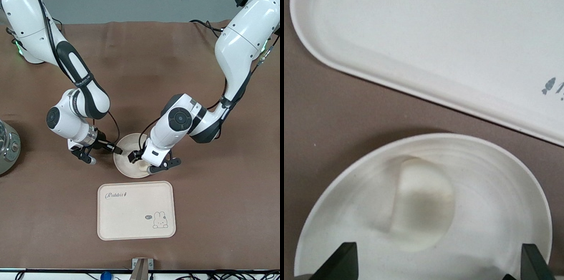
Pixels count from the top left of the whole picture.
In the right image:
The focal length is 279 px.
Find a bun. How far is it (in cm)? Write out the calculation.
Position in the image: (420, 203)
Opposite edges: (394, 201), (453, 212)
Size in the image = √((453 − 394)² + (212 − 201)²) = 60 px
True size ≈ 4.8 cm
Distance from the camera = focal length × true size ÷ size in the image = 279 × 4.8 ÷ 60 = 22.3 cm
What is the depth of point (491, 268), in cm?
24.5
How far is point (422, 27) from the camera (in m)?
0.194
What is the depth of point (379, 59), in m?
0.190
